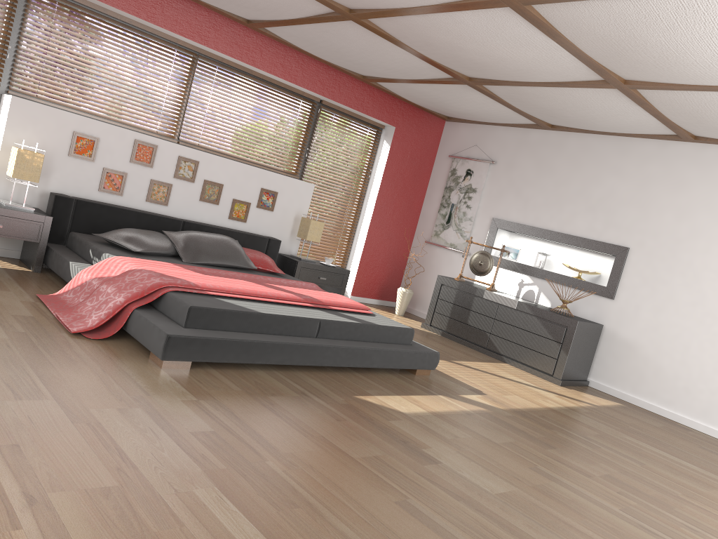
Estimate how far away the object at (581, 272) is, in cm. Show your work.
Opposite edges: (562, 264), (600, 273)
Actual size ≈ 40.0 cm
Size in the image = sqrt((600 - 562)^2 + (273 - 264)^2) = 39 px
Focal length ≈ 620 px
Depth = focal length * actual size / size in the image = 620 * 40.0 / 39 = 635.9 cm
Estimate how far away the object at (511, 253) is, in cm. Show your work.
Opposite edges: (503, 245), (519, 249)
Actual size ≈ 19.0 cm
Size in the image = sqrt((519 - 503)^2 + (249 - 245)^2) = 16 px
Depth = focal length * actual size / size in the image = 620 * 19.0 / 16 = 736.2 cm
